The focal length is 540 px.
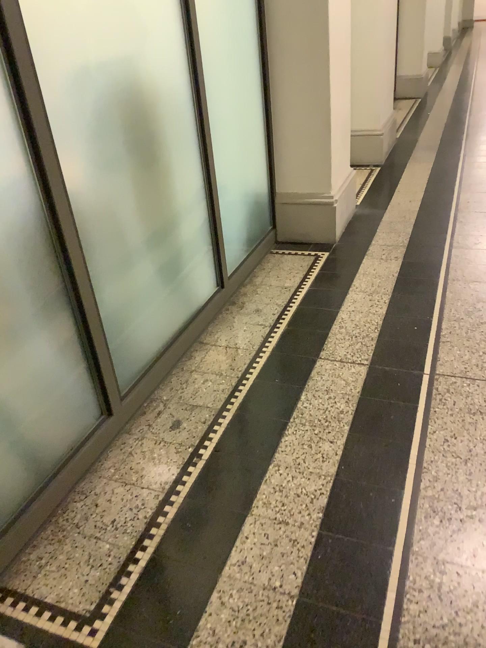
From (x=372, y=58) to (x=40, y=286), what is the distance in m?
3.79

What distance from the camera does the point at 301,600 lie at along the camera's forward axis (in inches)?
50.7

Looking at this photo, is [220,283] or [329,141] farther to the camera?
[329,141]

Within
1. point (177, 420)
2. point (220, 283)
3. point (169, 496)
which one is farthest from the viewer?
point (220, 283)

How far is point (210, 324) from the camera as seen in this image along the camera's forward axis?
2.50m

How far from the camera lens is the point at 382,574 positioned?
1.33 m

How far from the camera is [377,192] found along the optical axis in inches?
156

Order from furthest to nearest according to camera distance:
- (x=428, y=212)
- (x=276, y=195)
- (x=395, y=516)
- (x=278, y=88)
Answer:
(x=428, y=212), (x=276, y=195), (x=278, y=88), (x=395, y=516)

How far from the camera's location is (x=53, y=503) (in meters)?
1.58

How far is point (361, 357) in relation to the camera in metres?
2.15

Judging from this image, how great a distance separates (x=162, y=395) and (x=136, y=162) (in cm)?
86

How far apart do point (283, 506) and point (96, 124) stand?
4.17ft

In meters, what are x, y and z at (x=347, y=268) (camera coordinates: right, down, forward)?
(0.57, -0.26, 2.90)

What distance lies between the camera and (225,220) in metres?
2.63

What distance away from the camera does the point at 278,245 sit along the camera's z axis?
10.7 ft

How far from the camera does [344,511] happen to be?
1.51 metres

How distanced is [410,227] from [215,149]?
1468 millimetres

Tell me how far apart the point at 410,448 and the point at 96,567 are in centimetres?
98

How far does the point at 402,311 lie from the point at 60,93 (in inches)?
65.2

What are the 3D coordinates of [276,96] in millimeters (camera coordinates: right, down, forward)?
(187, -1212, 2957)

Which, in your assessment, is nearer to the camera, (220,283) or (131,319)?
(131,319)

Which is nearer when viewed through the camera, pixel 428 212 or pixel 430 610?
pixel 430 610

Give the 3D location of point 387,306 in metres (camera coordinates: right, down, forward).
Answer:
(0.67, -0.05, 2.48)
